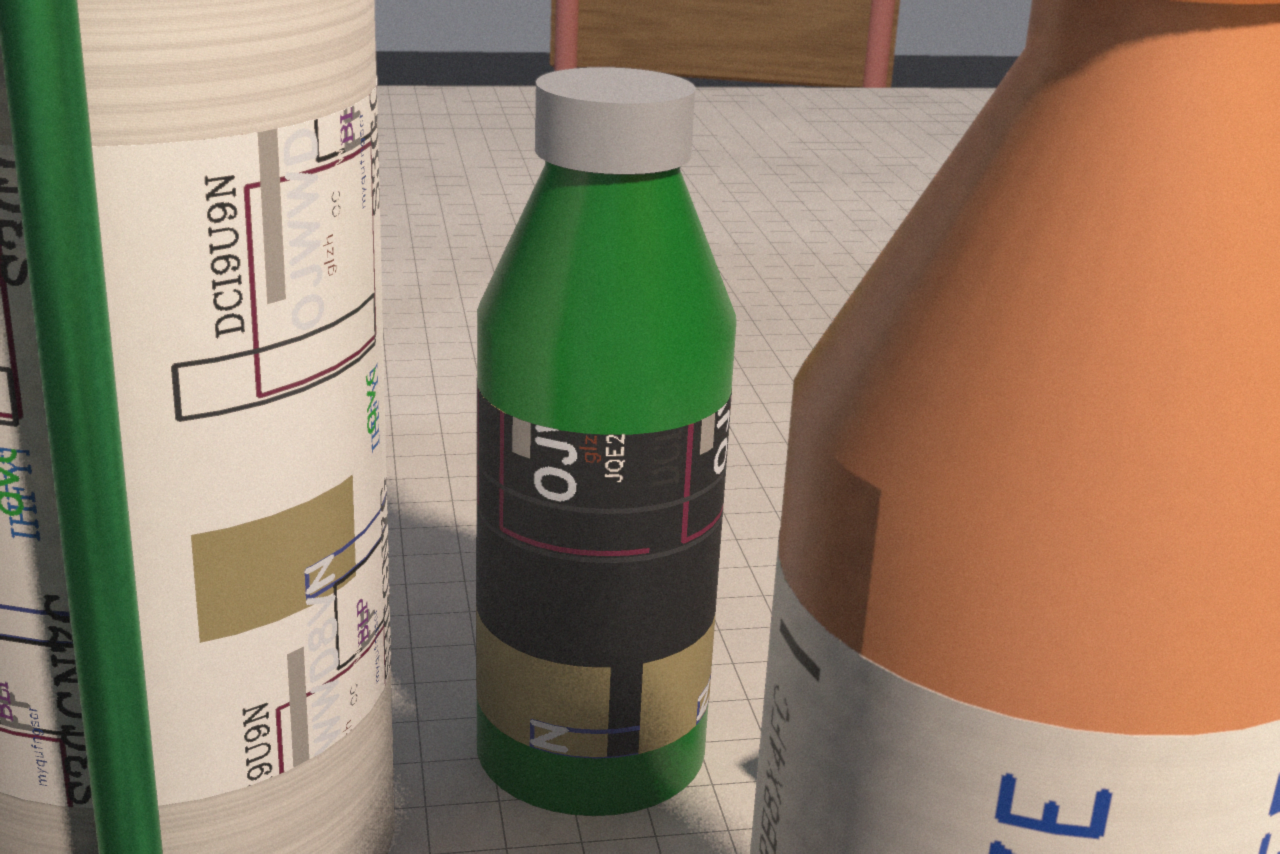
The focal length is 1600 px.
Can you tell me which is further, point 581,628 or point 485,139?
point 485,139

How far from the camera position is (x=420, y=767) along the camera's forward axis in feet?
1.154

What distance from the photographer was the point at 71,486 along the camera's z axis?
0.234 metres

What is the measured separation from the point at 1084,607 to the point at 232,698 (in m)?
0.163

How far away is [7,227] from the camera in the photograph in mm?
230

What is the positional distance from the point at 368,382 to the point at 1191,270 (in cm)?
15.9

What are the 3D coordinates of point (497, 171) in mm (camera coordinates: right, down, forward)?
(-70, -126, 790)

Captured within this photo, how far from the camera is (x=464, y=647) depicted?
0.397m

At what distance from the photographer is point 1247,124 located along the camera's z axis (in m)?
0.157

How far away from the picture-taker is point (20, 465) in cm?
24.6

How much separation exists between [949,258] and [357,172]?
0.125 meters

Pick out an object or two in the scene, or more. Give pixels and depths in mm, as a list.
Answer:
- bottle (601, 457): 304 mm

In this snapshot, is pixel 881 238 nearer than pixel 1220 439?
No

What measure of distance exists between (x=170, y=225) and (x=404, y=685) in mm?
173

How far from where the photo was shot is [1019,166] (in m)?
0.162

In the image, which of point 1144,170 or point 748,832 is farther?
point 748,832

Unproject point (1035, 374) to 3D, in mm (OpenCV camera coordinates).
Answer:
(39, -5, 158)

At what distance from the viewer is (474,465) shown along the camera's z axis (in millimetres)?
490
